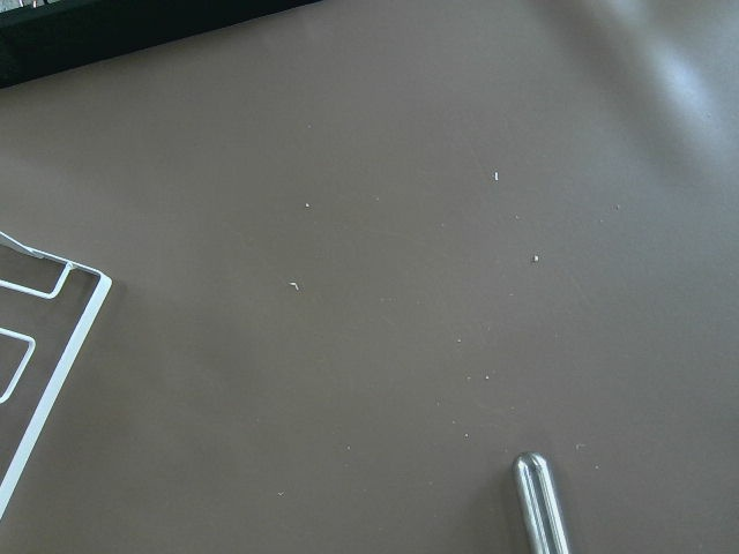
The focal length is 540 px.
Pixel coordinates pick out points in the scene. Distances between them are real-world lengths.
distance from the spot at pixel (x=122, y=397) to the spot at pixel (x=524, y=124)? approximately 36.0 cm
Give the depth of the spot at pixel (x=606, y=150) relative to the camera. approximately 42.6 cm
Is the spot at pixel (x=370, y=49) at a shallower depth than the spot at pixel (x=569, y=424)? Yes or no? no
Give me the range from the camera to the spot at pixel (x=524, y=124). approximately 43.0 cm
